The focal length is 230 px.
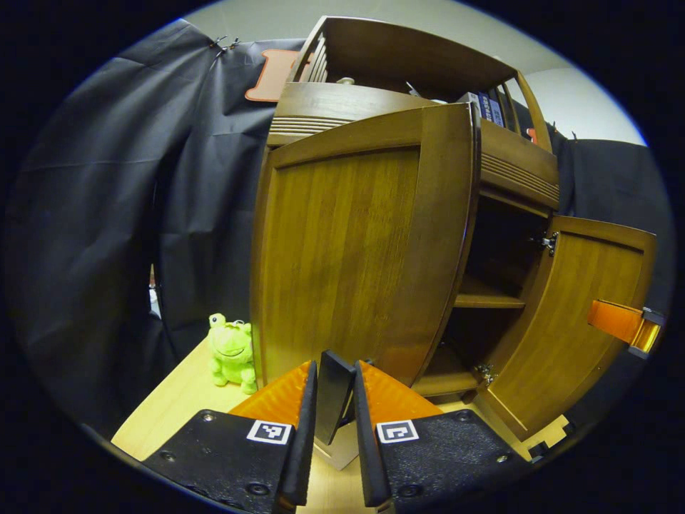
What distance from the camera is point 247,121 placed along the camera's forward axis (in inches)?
23.30

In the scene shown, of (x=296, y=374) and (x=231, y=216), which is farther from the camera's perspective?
(x=231, y=216)

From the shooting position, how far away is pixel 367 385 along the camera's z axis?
0.327 feet

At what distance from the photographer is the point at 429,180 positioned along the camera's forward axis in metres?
0.112

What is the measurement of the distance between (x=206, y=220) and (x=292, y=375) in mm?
652

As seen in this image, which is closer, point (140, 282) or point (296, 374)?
point (296, 374)

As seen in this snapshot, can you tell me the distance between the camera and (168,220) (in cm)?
52.6

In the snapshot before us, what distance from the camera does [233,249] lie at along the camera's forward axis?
0.683 meters

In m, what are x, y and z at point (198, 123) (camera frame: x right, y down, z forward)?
(-0.463, -0.497, 0.511)

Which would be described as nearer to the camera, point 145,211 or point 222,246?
point 145,211

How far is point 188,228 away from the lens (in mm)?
569

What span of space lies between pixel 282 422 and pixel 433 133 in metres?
0.176

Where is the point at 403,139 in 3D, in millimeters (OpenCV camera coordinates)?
(38, -82, 120)

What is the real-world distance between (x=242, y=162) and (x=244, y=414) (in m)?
0.750

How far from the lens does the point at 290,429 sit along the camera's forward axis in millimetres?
57

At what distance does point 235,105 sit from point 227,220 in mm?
481

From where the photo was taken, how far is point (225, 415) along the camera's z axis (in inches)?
2.26
